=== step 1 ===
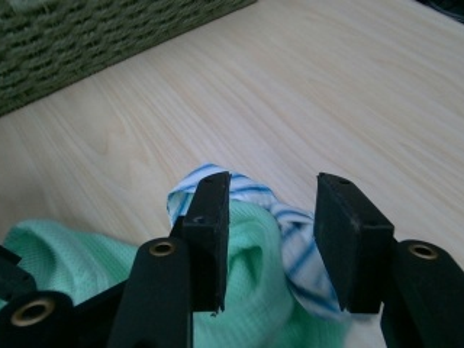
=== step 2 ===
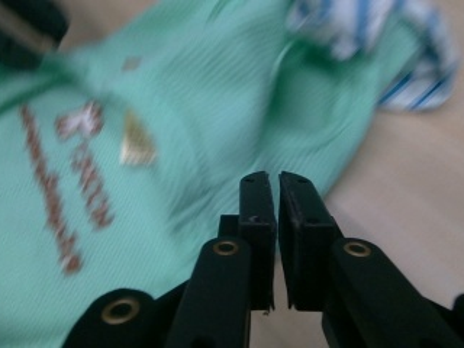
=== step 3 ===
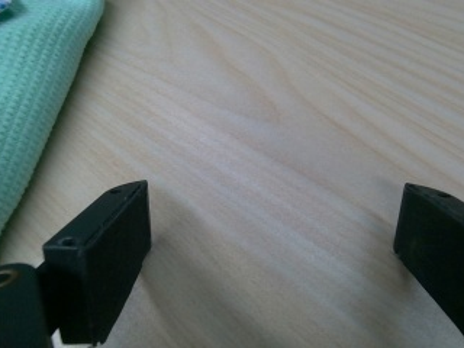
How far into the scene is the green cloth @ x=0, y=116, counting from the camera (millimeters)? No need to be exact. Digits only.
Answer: 110
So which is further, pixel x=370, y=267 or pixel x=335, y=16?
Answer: pixel x=335, y=16
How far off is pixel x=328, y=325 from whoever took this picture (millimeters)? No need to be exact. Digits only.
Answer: 92
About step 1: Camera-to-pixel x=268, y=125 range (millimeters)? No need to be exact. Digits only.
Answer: 261
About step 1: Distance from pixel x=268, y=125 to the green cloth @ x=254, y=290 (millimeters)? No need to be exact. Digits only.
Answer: 148
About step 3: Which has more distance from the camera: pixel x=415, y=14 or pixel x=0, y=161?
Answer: pixel x=415, y=14
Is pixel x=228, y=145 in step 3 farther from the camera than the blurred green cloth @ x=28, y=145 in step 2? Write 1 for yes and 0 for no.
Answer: 0
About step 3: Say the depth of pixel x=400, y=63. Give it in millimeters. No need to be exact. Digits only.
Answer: 136
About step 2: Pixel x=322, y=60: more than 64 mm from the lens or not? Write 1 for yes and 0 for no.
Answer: 1
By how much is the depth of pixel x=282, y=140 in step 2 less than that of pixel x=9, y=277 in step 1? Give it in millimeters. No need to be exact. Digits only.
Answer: 46
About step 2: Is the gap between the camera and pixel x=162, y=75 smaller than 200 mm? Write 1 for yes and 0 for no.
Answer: 1
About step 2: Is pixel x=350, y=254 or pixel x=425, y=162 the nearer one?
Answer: pixel x=350, y=254
